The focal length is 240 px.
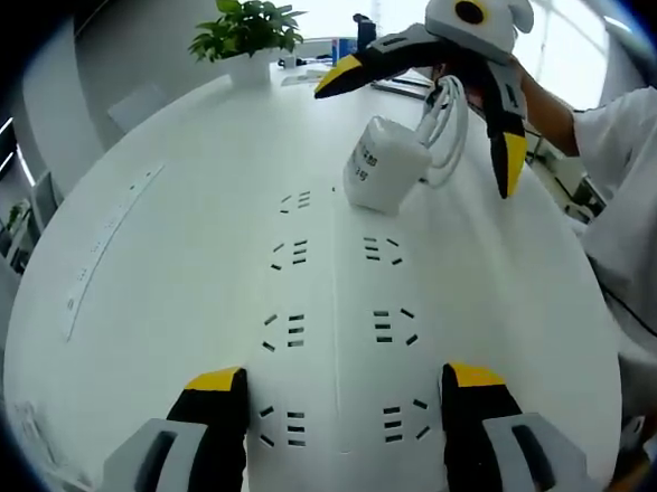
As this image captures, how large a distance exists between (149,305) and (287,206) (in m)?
0.138

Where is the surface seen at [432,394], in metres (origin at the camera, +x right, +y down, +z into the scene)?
(0.044, 0.063, 0.080)

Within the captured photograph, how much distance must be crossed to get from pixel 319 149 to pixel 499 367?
0.277 meters

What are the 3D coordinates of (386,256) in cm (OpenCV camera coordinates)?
(3.0, 0.5, 12.1)

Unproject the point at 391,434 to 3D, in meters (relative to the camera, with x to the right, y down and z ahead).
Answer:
(0.024, 0.073, 0.068)

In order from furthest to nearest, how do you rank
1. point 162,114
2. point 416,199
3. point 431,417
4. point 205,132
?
point 162,114
point 205,132
point 416,199
point 431,417

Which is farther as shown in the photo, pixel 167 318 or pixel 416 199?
pixel 416 199

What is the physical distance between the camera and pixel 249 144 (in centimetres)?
29.5

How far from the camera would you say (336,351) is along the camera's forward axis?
9.0 centimetres

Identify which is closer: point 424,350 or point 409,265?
point 424,350

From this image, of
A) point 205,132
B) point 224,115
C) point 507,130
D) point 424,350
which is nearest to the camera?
point 424,350

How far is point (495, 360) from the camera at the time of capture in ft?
0.354

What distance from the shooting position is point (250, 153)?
0.275 metres

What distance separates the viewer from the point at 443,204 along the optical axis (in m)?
0.197

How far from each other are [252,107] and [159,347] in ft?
1.537

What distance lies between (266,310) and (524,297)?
18.0 cm

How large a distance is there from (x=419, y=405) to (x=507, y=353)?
0.085 metres

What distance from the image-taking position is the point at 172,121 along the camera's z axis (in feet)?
1.609

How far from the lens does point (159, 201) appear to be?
233 millimetres

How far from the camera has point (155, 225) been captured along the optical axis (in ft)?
0.676

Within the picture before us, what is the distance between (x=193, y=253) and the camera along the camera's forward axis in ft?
0.579

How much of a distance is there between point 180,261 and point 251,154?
0.540 ft

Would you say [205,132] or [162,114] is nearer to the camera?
[205,132]
